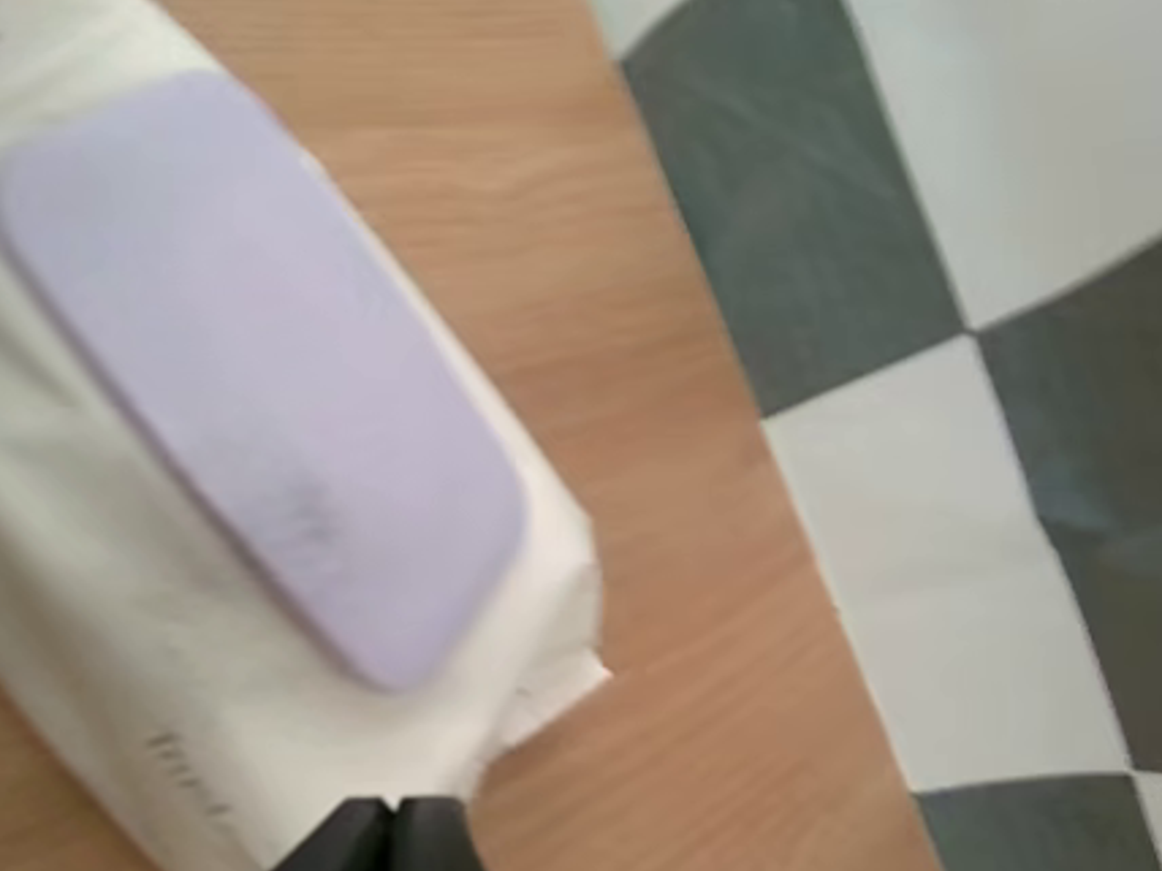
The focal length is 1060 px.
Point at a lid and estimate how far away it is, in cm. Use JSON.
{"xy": [259, 362], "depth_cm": 19.4}
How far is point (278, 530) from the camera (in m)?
0.188
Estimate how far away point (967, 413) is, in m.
0.359
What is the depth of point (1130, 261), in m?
0.302
